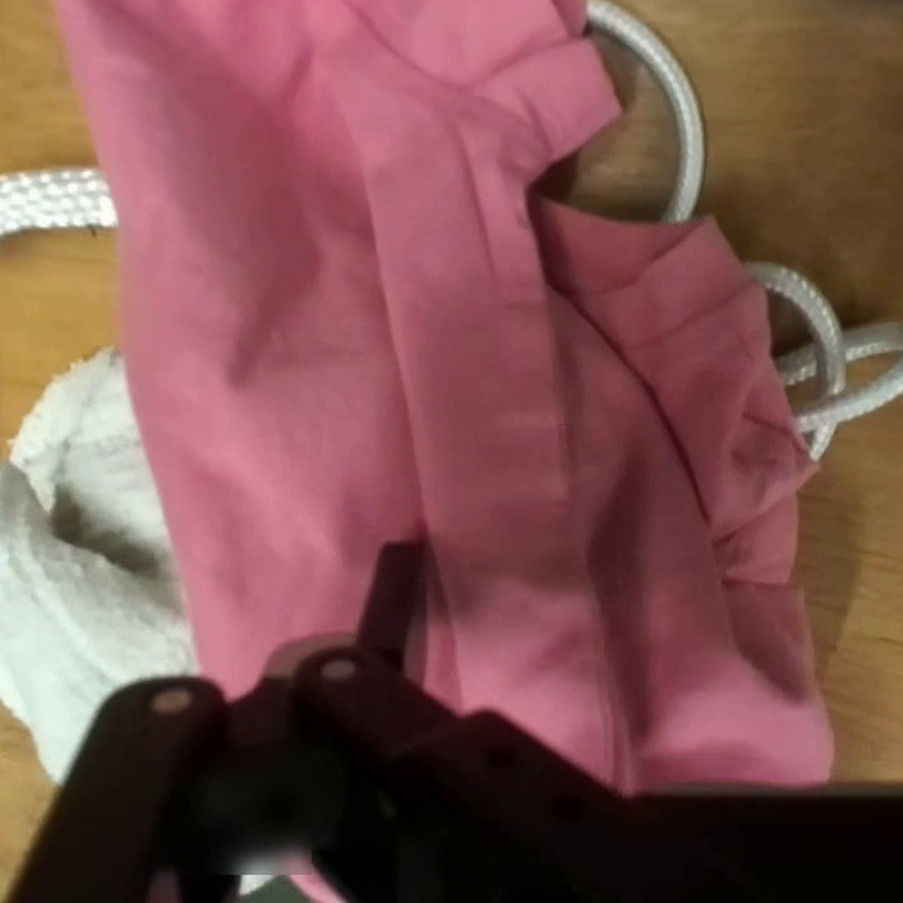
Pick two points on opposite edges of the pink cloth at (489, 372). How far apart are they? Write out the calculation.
Physical size ≈ 12.5 cm
Opposite edges: (141, 439), (766, 320)
Size in the image = √((766 - 141)² + (439 - 320)²) = 636 px
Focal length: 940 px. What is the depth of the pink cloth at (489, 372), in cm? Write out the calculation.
Distance = focal length × physical size / size in the image = 940 × 12.5 / 636 = 18.5 cm
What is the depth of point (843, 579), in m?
0.24
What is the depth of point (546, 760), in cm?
9.1
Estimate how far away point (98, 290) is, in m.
0.25
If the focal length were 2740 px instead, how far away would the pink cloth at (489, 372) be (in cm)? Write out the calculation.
Distance = focal length × physical size / size in the image = 2740 × 12.5 / 636 = 53.9 cm
